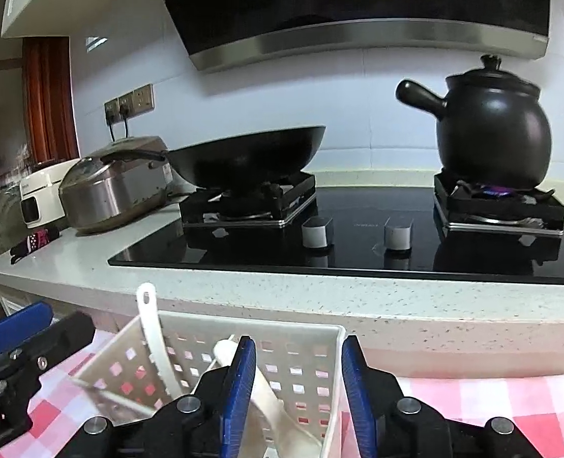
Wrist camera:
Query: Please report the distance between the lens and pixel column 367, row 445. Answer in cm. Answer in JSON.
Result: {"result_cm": 6.7}
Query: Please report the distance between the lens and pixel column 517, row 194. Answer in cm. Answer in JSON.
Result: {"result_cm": 38.9}
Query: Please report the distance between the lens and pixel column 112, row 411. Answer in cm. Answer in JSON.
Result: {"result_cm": 14.0}
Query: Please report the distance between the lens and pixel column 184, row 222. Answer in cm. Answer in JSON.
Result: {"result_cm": 58.0}
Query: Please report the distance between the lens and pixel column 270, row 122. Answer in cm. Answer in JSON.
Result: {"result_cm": 84.2}
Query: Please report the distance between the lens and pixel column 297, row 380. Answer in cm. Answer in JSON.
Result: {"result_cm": 18.6}
